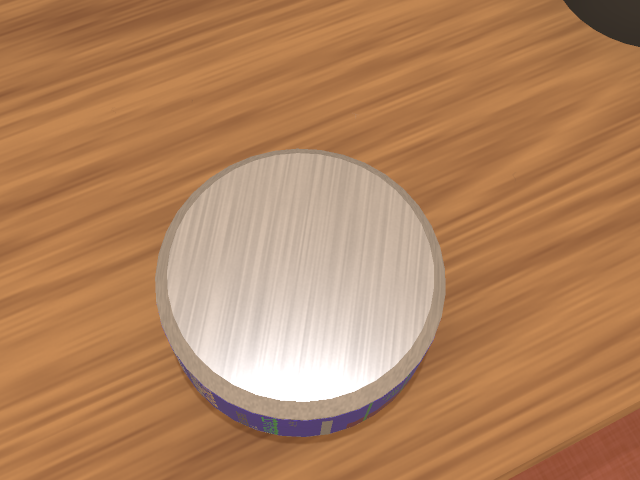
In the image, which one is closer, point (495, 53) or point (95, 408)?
point (95, 408)

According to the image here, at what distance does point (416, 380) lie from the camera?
0.241 m

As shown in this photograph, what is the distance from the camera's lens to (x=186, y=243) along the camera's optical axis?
22.0cm

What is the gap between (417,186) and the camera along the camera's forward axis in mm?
270

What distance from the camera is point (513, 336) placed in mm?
248

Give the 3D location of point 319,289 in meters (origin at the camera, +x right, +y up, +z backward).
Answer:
(0.000, -0.014, -0.215)

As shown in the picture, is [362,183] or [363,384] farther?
[362,183]

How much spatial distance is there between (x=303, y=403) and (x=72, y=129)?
14.1 cm

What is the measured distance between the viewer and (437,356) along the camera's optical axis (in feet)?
0.801

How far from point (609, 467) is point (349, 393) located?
29.82 inches

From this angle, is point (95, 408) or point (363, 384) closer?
point (363, 384)

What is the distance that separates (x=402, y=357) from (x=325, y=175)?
0.199 feet

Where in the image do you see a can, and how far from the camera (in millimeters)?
(300,291), 215 millimeters

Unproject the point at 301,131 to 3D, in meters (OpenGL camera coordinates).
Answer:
(-0.007, 0.040, -0.278)

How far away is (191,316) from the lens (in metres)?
0.211

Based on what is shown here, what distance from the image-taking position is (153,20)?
29.7cm

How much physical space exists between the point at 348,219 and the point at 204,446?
0.082 m

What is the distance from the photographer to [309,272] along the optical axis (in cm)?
21.7
